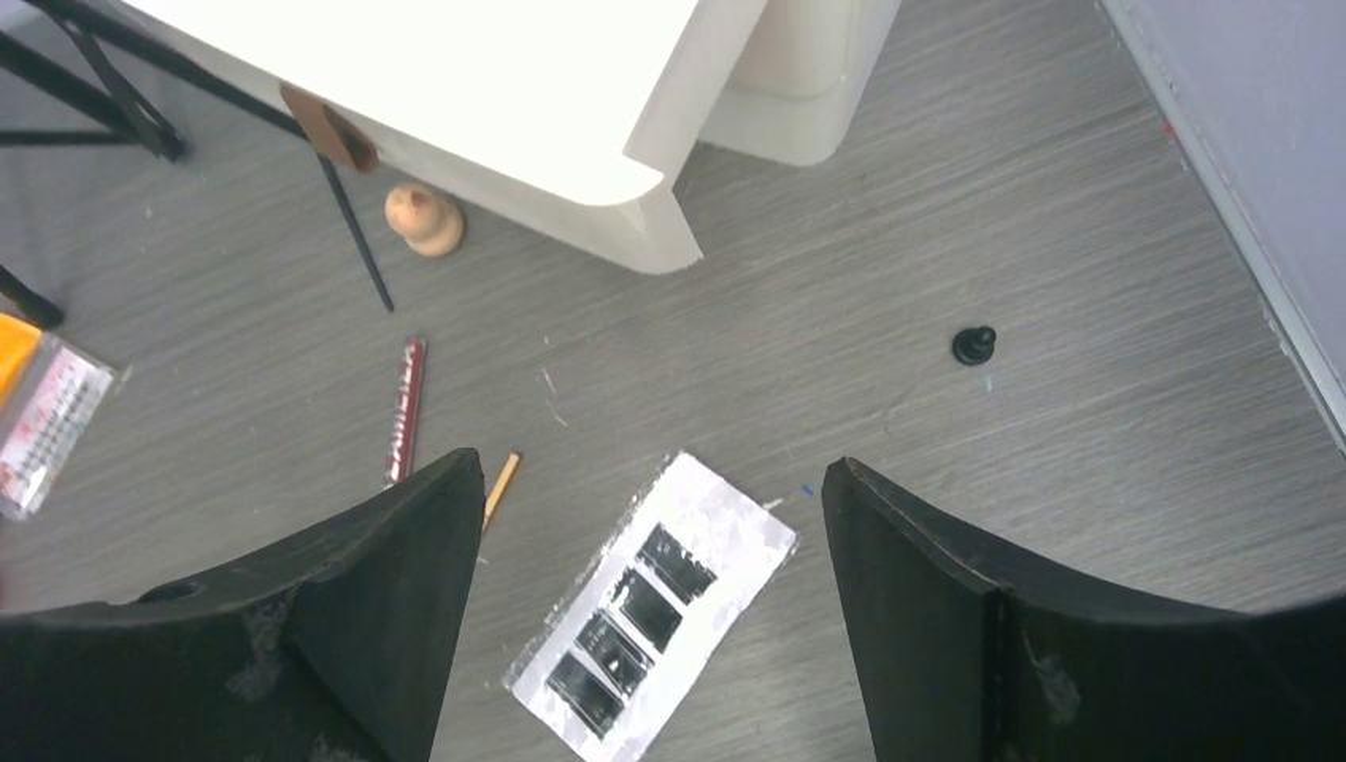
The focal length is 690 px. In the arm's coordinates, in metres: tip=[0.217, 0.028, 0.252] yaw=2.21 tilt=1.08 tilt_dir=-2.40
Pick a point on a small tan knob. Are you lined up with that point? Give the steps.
Small tan knob: at (423, 215)
Where the gripper would land if lowered vertically: (741, 504)
Error right in the image ≈ -0.179 m
Error up in the image ≈ 0.169 m
Image right, in the arm's axes = (cos(yaw), sin(yaw)) = (cos(2.21), sin(2.21)) = (-0.597, 0.803)
Image up, in the arm's axes = (-sin(yaw), cos(yaw)) = (-0.803, -0.597)
Move = error right × image right + error up × image up = -0.179 × (-0.597, 0.803) + 0.169 × (-0.803, -0.597) = (-0.029, -0.245) m
New position = tip + move = (0.217, 0.028) + (-0.029, -0.245) = (0.188, -0.217) m
Distance to move = √((-0.029)² + (-0.245)²) = 0.247 m
Lined up (within 0.02 m)? 0.247 ≥ 0.02, so no
